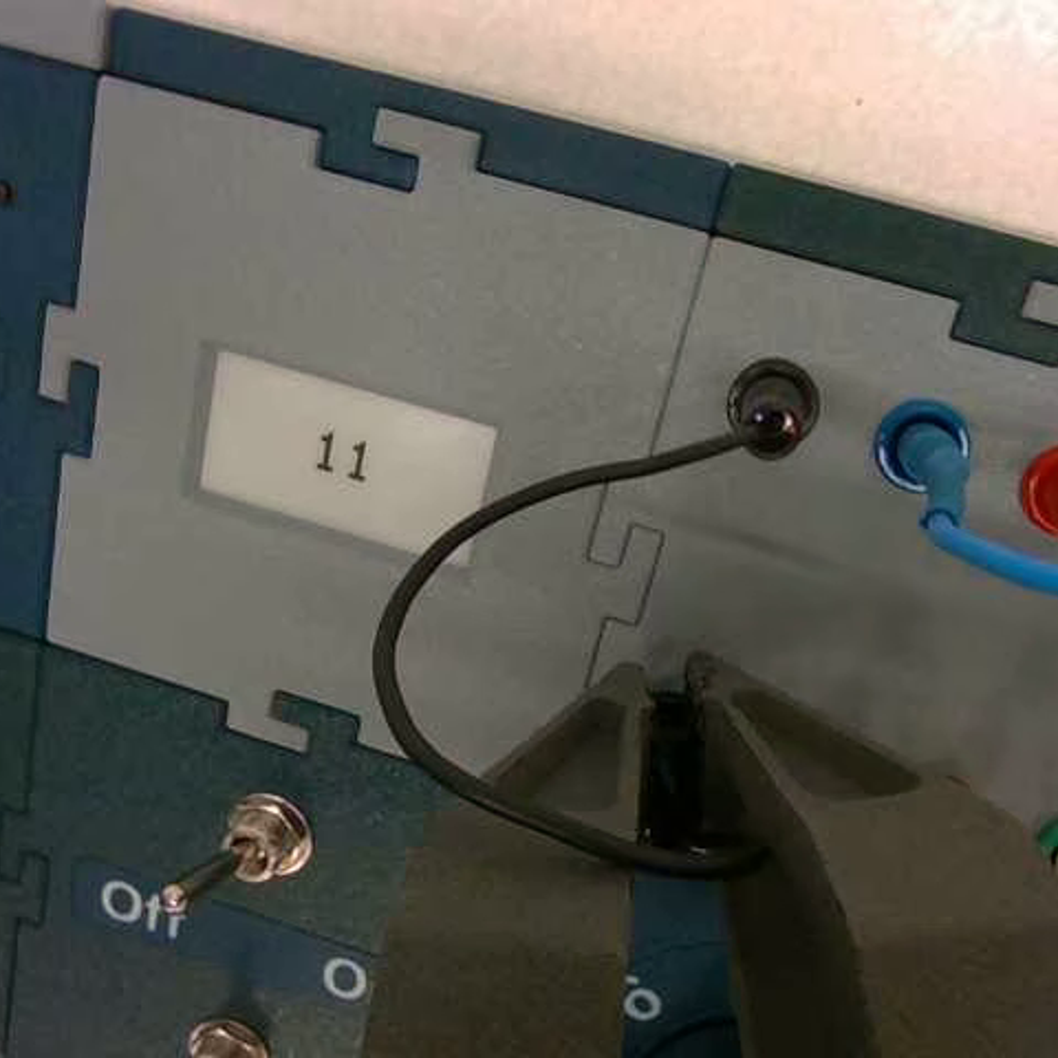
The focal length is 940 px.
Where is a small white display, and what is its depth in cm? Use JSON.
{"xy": [327, 452], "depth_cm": 15.8}
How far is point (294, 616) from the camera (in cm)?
16.6
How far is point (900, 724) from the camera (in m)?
0.153
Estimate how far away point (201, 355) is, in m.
0.156
